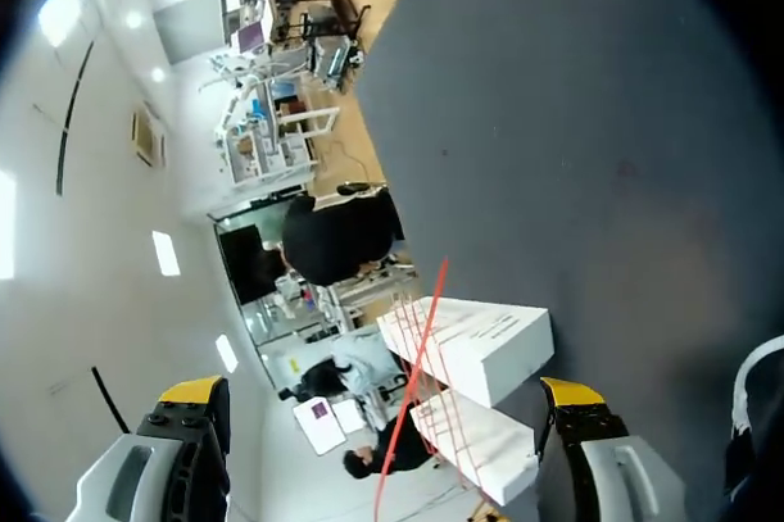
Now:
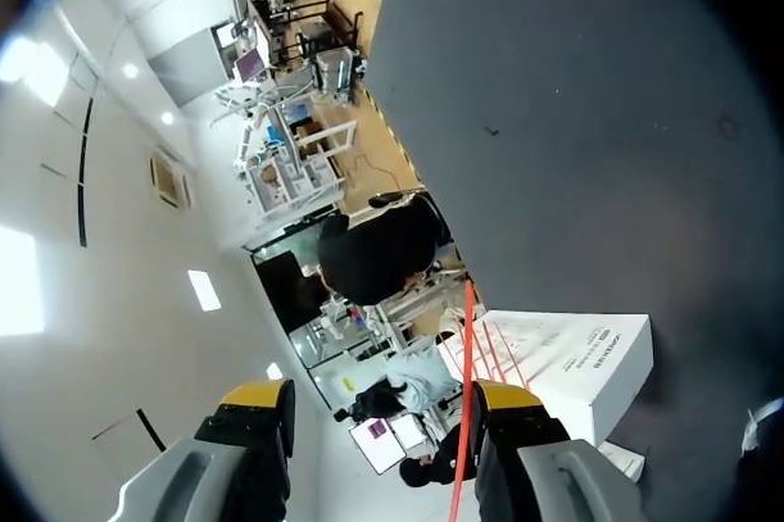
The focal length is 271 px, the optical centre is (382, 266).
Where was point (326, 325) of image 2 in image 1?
[279, 302]
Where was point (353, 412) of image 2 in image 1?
[297, 392]
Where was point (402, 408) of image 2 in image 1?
[344, 389]
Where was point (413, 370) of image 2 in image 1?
[359, 352]
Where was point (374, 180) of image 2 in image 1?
[345, 167]
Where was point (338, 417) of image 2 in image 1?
[282, 396]
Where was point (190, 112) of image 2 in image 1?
[181, 72]
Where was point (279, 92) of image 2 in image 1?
[271, 68]
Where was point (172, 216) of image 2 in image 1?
[146, 174]
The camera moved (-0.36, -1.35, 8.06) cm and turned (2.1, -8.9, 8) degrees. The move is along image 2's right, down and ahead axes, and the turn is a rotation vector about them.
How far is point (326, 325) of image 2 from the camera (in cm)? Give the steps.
Match in image 1: (279, 302)
Lens distortion: small
With the camera's turn undone = (279, 302) rotated by (-2.1, 8.9, -8) degrees = (331, 321)
Shift in x = 331 - 326 = 5 px, too small to triangulate
Estimated depth ~ 307.9 cm
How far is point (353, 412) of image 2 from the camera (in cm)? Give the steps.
Match in image 1: (297, 392)
Lens distortion: too large to triangulate
Estimated depth ~ 307.0 cm
